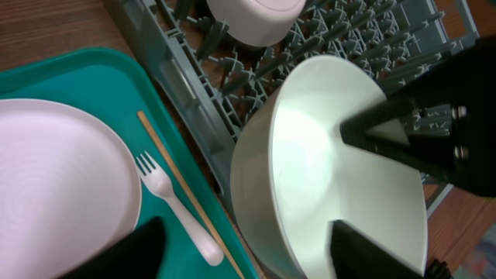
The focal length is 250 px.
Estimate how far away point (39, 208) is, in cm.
23.5
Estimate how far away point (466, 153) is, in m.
0.123
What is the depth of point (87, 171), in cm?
25.3
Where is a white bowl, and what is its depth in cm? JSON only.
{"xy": [329, 189], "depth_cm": 17.8}
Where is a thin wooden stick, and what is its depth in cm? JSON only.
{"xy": [142, 116], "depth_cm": 27.8}
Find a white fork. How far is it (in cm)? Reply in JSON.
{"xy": [153, 177], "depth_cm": 27.8}
